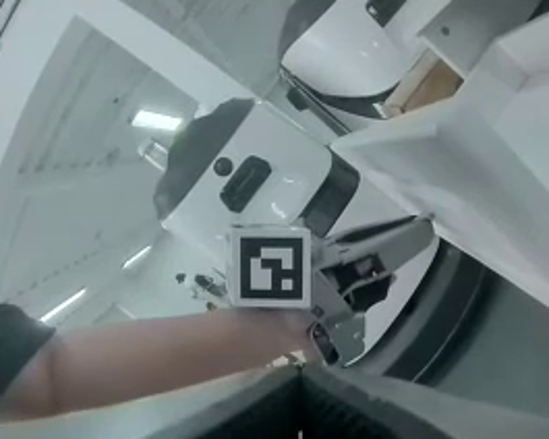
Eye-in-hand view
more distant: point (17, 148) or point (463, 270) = point (17, 148)
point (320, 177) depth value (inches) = 34.4
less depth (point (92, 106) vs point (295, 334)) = point (295, 334)
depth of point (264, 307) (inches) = 10.7
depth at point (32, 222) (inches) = 110.9
